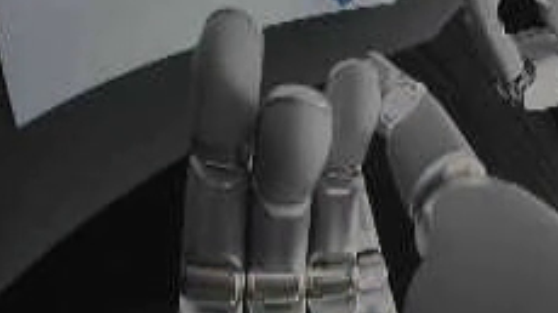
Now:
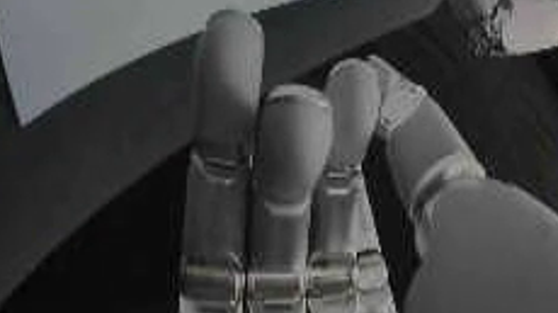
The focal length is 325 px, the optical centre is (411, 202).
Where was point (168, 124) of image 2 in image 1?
[169, 133]
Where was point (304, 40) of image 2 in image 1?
[308, 56]
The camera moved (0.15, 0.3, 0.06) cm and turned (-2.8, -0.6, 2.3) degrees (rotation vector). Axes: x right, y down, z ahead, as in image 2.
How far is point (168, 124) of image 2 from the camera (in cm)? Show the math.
Same point in image 1: (169, 133)
Lens distortion: too large to triangulate
Depth by eye ≈ 23.2 cm
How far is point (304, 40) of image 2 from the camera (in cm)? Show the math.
Same point in image 1: (308, 56)
Lens distortion: too large to triangulate
Depth by eye ≈ 35.6 cm
